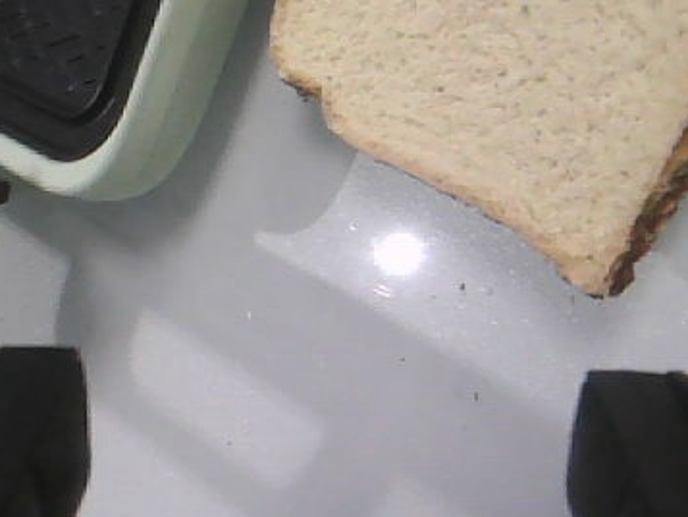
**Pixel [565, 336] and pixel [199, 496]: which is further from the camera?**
Pixel [199, 496] sits farther back.

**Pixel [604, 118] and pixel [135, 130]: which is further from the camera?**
Pixel [135, 130] sits farther back.

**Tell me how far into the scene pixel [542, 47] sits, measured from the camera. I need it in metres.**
0.231 m, roughly.

